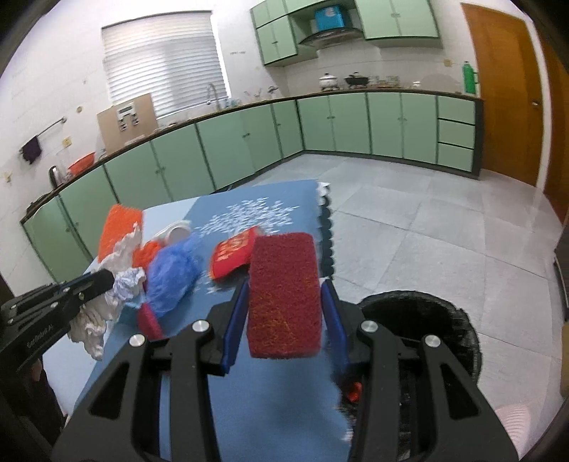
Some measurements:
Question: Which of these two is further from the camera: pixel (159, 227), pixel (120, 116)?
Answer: pixel (120, 116)

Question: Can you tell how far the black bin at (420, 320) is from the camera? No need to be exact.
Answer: roughly 0.4 m

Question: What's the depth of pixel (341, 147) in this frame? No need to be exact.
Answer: roughly 2.3 m

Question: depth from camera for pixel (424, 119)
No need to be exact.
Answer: roughly 1.5 m

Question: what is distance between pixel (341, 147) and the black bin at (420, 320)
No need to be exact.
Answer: roughly 2.3 m

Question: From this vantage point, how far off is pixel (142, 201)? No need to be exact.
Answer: roughly 1.5 m

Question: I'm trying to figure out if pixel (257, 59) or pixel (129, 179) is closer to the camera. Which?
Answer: pixel (129, 179)

